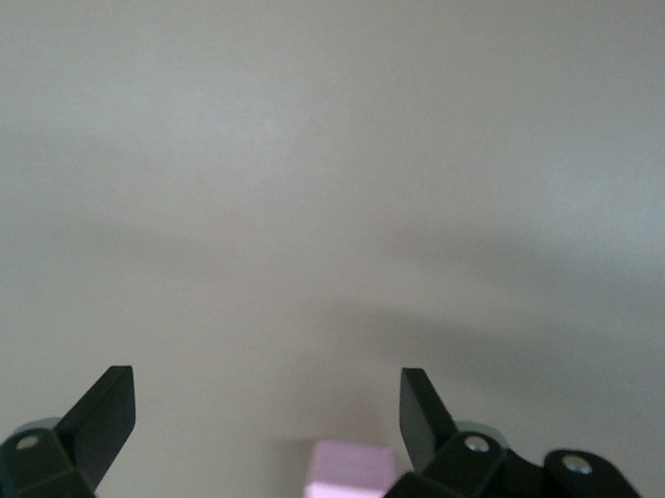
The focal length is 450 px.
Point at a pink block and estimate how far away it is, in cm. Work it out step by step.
Position in the image: (347, 469)
Edge pixels: (309, 468), (393, 468)
Size in pixels = 393 - 309 = 84 px
True size ≈ 6.9 cm
Distance from the camera = focal length × true size / size in pixels = 450 × 6.9 / 84 = 37.0 cm
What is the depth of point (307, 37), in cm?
37.1
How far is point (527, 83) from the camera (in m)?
0.35
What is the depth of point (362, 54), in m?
0.37
